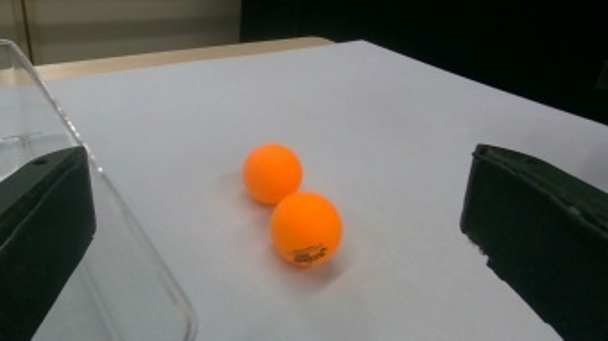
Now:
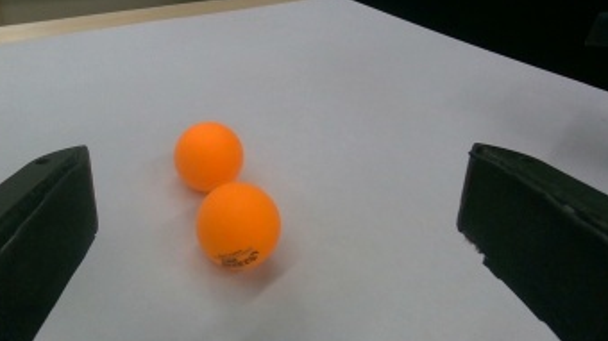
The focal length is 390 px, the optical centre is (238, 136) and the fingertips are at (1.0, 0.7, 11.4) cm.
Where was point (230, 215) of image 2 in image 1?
[300, 218]
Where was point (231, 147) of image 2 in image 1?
[293, 165]
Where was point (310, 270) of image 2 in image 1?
[366, 271]
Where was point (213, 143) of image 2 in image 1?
[278, 161]
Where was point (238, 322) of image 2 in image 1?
[310, 309]
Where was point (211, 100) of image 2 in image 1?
[262, 129]
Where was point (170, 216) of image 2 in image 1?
[241, 223]
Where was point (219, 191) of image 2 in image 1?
[288, 199]
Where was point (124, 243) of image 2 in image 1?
[203, 244]
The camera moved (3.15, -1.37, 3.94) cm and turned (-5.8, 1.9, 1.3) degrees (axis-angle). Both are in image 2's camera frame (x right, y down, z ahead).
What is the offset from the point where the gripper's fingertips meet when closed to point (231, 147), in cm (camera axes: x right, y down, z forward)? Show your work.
Match in image 1: (293, 165)
Lens distortion: small
Corrected for the turn = (293, 165) rotated by (5.8, -1.9, -1.3) degrees = (280, 124)
Shift in x = 280 - 231 = 49 px
Pixels from centre = 280 - 238 = 42 px
Depth = (focal length · move right - pixels from centre · move ahead) / shift = (390 · 3.15 - 42 · 3.94) / 49 = (1228.5 - 165.48) / 49 = 1063.02 / 49 = 21.7 cm
Right of the camera = (x - centre x) · depth / focal length = (231 - 238) · 21.7 / 390 = -0.4 cm
Down from the camera = (y - centre y) · depth / focal length = (147 - 136) · 21.7 / 390 = 0.6 cm
From the fingertips = (right, down, depth) - fingertips = (-0.4, 0.6, 21.7) - (1.0, 0.7, 11.4) = (-1.4, -0.1, 10.3) cm
Between the fingers? no
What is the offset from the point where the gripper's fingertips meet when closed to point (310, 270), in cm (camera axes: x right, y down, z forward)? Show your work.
Match in image 1: (366, 271)
Lens distortion: small
Corrected for the turn = (366, 271) rotated by (5.8, -1.9, -1.3) degrees = (351, 224)
Shift in y = 224 - 270 = -46 px
Pixels from centre = 224 - 136 = 88 px
Depth = (focal length · move down - pixels from centre · move ahead) / shift = (390 · (-1.37) - 88 · 3.94) / (-46) = (-534.3 - 346.72) / (-46) = -881.02 / (-46) = 19.2 cm
Right of the camera = (x - centre x) · depth / focal length = (310 - 238) · 19.2 / 390 = 3.5 cm
Down from the camera = (y - centre y) · depth / focal length = (270 - 136) · 19.2 / 390 = 6.6 cm
From the fingertips = (right, down, depth) - fingertips = (3.5, 6.6, 19.2) - (1.0, 0.7, 11.4) = (2.5, 5.9, 7.8) cm
Between the fingers? no
